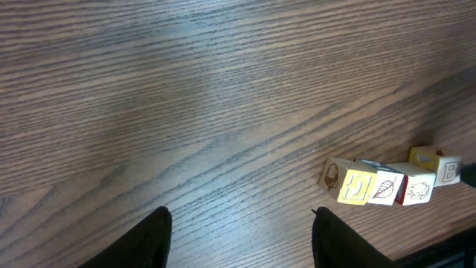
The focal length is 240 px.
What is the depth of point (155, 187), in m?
0.19
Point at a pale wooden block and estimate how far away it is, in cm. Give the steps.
Position in the image: (415, 190)
Edges: (410, 163), (415, 203)
Apparent span = √((415 − 410)² + (203 − 163)²) = 40 px
Actual span ≈ 3.8 cm
Distance = focal length × actual span ÷ apparent span = 240 × 3.8 ÷ 40 = 22.8 cm
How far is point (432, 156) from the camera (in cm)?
21.9
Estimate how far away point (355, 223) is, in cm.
25.0
